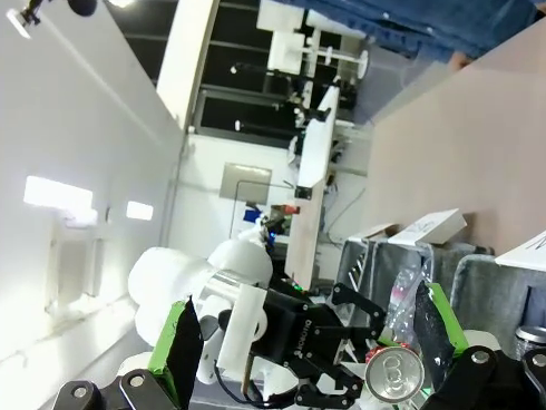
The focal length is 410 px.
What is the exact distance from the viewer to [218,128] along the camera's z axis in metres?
4.773

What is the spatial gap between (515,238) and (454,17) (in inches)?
16.56

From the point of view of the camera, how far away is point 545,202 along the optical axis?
15.88 inches

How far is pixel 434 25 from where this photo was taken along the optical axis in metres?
0.668

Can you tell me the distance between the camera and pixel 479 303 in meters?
0.448

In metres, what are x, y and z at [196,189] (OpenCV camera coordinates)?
(-0.918, -0.182, 4.824)

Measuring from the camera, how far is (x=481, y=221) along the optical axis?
0.577m

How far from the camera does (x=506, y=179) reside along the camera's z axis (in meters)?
0.512

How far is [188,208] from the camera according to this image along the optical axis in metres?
4.837

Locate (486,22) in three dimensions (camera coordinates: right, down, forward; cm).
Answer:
(38.7, -33.4, 62.0)

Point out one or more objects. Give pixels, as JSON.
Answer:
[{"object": "red can", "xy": [392, 376]}]

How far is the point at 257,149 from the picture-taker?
471.7cm
